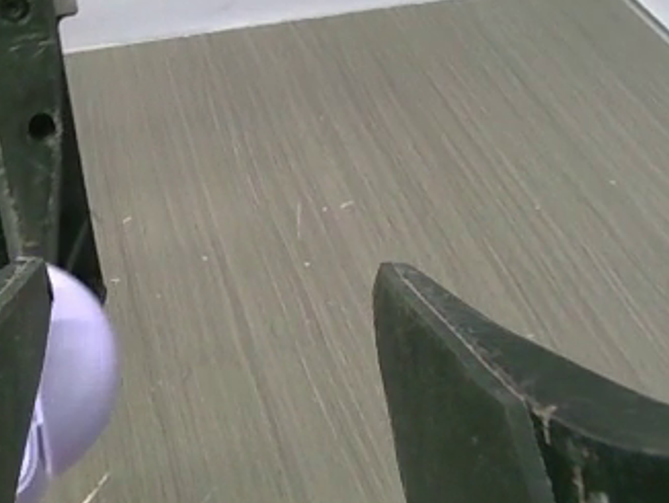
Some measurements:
Let me know the depth of the point at (x=528, y=479). (in centimetres) Return JSON.

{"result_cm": 8.3}

Tell me the distance from the viewpoint to the point at (x=306, y=304). (in centimetres) Return JSON.

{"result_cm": 55.8}

Check which of the point at (x=122, y=448) and the point at (x=173, y=274) is farther from the camera. Return JSON.

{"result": "point at (x=173, y=274)"}

Roughly how far is the point at (x=228, y=181) from the point at (x=85, y=241) in the actual scene in centimetres? Return JSON.

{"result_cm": 39.9}

Range to the point at (x=569, y=13) in centimetres? Return JSON.

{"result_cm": 81.7}

I need the actual distance from the point at (x=569, y=13) to the point at (x=122, y=448), not the on-screen one. (in centimetres) Return JSON.

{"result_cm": 60.7}

